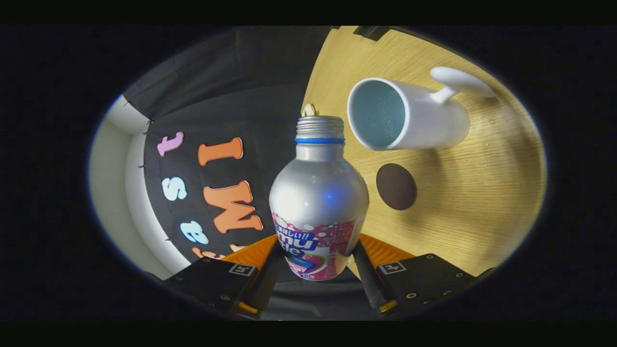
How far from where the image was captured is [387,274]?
6.2cm

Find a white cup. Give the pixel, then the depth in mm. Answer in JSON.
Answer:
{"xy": [409, 115], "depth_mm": 66}

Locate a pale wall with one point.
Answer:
(111,169)

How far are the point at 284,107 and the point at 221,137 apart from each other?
13.67 inches

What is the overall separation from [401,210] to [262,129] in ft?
2.275

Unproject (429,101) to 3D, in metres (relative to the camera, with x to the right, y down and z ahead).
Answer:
(0.074, -0.057, 0.067)

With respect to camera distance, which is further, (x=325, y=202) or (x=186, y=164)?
(x=186, y=164)

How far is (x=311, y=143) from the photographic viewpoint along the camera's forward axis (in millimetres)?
88

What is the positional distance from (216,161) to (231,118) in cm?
25.2

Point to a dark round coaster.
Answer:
(396, 186)

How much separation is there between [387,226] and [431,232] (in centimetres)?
9.4

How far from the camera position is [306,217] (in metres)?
0.084

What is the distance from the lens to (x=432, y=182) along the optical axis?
139mm

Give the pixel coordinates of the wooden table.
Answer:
(481, 193)

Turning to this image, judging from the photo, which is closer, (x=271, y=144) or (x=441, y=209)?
(x=441, y=209)

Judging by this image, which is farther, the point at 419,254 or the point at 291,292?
the point at 291,292

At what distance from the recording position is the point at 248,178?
704 mm

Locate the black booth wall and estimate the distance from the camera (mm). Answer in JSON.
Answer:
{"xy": [231, 121], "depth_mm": 653}

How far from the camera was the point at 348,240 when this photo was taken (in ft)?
0.325

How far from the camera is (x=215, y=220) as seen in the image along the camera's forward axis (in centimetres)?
67.8

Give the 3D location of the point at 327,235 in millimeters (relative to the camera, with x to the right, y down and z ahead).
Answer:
(9, 39, 89)

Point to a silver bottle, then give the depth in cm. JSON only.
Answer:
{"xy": [317, 193], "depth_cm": 8.3}

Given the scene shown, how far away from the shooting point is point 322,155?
8.9cm
